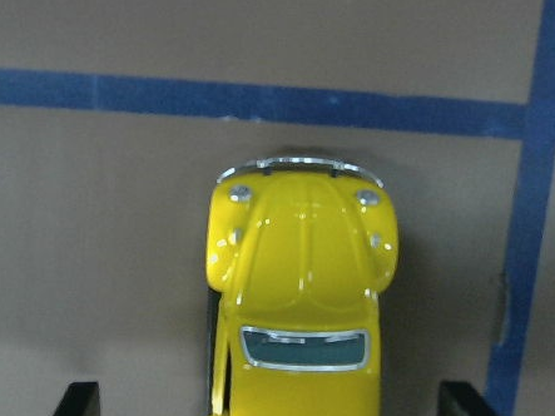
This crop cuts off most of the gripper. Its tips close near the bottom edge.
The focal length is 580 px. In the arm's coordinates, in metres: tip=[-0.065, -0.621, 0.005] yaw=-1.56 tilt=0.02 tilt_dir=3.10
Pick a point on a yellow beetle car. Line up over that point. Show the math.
Yellow beetle car: pixel (298, 326)
Where the gripper would land: (265, 398)
Offset right in the picture ≈ 0.007 m
Offset up in the picture ≈ 0.028 m
Picture right, in the arm's axes = (cos(yaw), sin(yaw)) = (cos(-1.56), sin(-1.56)) = (0.011, -1.000)
Picture up, in the arm's axes = (-sin(yaw), cos(yaw)) = (1.000, 0.011)
Move = offset right × picture right + offset up × picture up = 0.007 × (0.011, -1.000) + 0.028 × (1.000, 0.011) = (0.028, -0.007) m
Goal = tip + move = (-0.065, -0.621) + (0.028, -0.007) = (-0.037, -0.628) m
Distance to move = √(0.028² + (-0.007)²) = 0.029 m
Lined up to begin with (within 0.02 m)? 0.029 ≥ 0.02, so no
